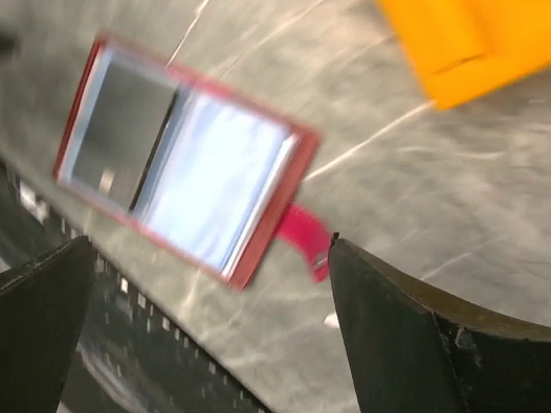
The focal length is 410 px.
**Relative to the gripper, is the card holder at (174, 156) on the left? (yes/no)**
yes

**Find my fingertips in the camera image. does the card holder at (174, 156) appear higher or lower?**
higher

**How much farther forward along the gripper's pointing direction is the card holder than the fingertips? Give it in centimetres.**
roughly 9.5 centimetres

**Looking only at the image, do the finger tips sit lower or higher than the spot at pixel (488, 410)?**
higher

